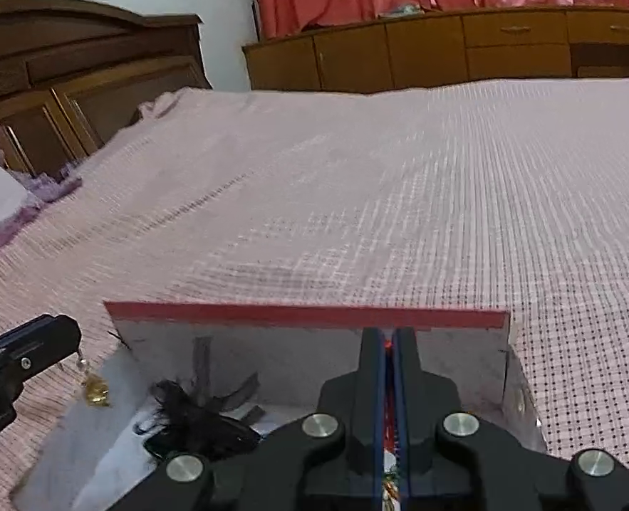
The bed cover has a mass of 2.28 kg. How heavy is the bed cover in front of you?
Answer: The bed cover has a mass of 2.28 kg.
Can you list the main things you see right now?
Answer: I see a bed with a pink cover and a dark wooden headboard, an open box with black items in it, a small gold-coloured trinket, wooden cabinets, a red curtain and my gripper.
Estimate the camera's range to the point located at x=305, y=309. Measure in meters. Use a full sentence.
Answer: Seen from the camera, the point located at x=305, y=309 lies at a depth of 0.242 m.
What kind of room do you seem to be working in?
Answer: I seem to be in a bedroom with wooden furniture.
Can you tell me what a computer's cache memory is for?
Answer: Cache memory keeps frequently used data close to the processor so that it can be reached faster.
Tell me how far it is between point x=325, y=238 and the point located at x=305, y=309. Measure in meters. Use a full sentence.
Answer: The segment joining point x=325, y=238 and the point located at x=305, y=309 has a length of 0.239 m.
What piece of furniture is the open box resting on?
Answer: Bed
